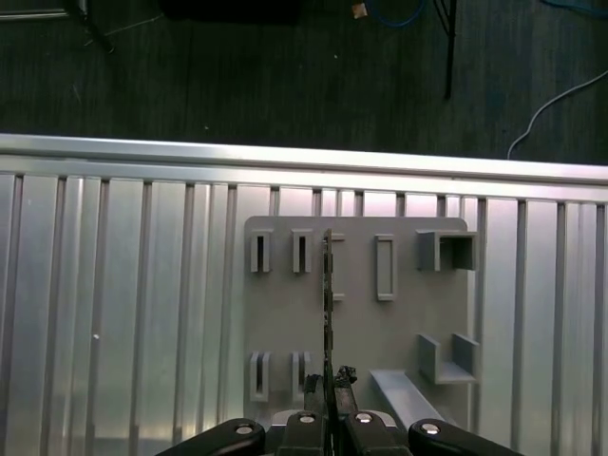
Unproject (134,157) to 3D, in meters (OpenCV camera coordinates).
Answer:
(-0.158, -0.071, 0.351)

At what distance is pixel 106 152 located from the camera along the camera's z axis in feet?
1.135

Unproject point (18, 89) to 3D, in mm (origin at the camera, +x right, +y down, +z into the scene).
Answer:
(-880, -444, 1153)

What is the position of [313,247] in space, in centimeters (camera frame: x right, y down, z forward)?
(0.9, 1.3, 34.1)

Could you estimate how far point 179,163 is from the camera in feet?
1.167

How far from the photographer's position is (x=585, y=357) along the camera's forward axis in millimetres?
358

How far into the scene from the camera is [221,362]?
34.7 cm

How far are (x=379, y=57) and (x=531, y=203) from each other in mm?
987

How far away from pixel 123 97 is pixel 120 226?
0.988 m

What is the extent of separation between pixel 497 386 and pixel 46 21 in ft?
4.943

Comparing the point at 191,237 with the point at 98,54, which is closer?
the point at 191,237

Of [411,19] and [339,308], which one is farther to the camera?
[411,19]

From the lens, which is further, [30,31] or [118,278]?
[30,31]

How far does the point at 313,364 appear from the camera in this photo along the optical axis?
333 millimetres

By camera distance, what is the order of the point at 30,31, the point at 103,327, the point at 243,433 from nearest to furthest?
1. the point at 243,433
2. the point at 103,327
3. the point at 30,31

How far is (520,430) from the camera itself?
13.91 inches

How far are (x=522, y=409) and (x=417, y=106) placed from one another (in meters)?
1.023

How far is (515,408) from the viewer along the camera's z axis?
356mm

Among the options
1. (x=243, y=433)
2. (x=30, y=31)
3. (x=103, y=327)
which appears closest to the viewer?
(x=243, y=433)

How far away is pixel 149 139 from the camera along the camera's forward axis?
1152 millimetres

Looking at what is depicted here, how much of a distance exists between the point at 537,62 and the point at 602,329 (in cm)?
118.5

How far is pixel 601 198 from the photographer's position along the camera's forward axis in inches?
14.31

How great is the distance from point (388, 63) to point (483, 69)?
12.39 inches
